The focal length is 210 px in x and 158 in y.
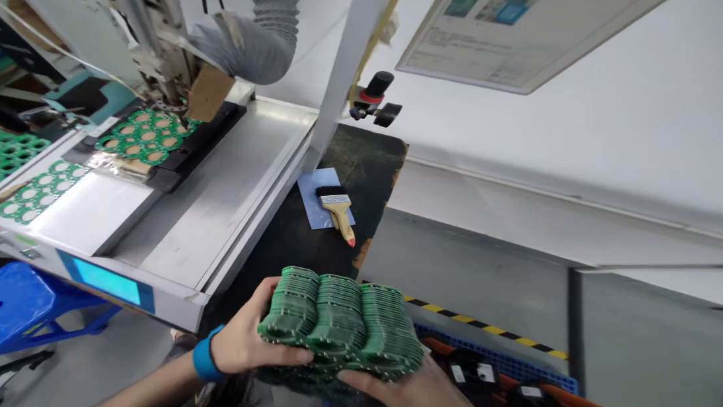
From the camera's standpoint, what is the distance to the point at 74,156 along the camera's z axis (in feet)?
0.645

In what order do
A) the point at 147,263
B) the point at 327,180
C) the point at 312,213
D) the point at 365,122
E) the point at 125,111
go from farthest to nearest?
the point at 365,122, the point at 327,180, the point at 312,213, the point at 125,111, the point at 147,263

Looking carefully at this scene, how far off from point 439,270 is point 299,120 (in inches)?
64.52

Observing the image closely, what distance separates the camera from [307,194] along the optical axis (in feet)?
1.673

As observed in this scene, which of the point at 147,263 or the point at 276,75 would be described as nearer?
the point at 147,263

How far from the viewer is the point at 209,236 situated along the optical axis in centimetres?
25.8

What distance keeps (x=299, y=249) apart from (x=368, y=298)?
0.263m

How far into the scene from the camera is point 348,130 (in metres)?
0.666

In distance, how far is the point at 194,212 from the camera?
26.8 cm

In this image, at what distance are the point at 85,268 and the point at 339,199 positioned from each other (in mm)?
517

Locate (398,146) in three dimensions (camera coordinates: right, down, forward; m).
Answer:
(0.088, -0.208, 0.681)

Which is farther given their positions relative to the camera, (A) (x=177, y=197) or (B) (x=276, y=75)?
(B) (x=276, y=75)

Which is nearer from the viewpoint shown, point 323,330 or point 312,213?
point 323,330

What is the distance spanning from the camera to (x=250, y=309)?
18.3 cm

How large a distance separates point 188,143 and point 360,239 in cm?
42.5

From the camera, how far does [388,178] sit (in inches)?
24.37

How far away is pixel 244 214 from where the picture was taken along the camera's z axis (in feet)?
0.977

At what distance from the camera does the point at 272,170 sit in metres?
0.357

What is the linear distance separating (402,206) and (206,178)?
3.263 feet

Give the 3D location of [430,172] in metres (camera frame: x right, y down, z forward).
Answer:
(0.243, -0.159, 1.010)

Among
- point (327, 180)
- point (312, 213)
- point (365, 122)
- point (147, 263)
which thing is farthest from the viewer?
point (365, 122)

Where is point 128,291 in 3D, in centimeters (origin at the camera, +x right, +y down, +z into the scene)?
(-34.1, 18.2, 20.0)

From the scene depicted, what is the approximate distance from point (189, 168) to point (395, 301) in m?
0.338
